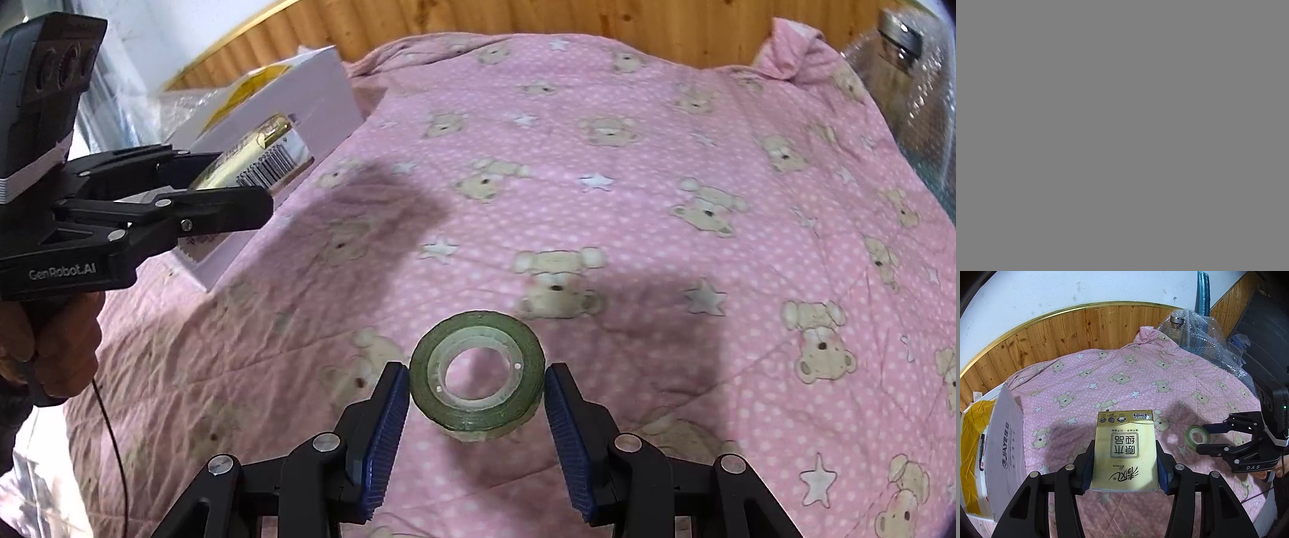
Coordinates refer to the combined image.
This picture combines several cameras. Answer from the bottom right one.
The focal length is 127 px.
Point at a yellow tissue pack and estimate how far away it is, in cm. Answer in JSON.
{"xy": [1124, 449], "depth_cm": 9.8}
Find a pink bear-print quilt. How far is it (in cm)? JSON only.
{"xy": [1124, 378], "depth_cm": 38.6}
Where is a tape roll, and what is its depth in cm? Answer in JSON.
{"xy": [1195, 438], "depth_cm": 18.1}
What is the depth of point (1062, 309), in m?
0.297
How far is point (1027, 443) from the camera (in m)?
0.233
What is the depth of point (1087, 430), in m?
0.262
